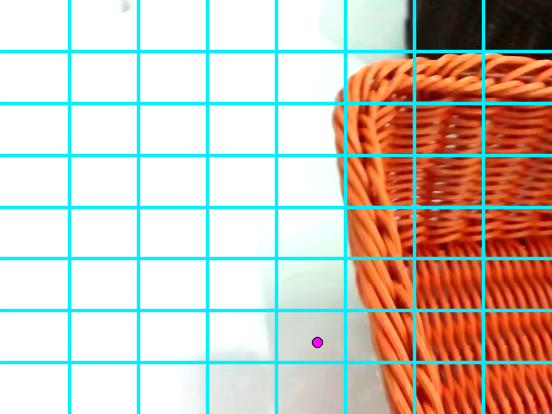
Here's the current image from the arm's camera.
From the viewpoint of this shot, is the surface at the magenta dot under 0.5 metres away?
yes
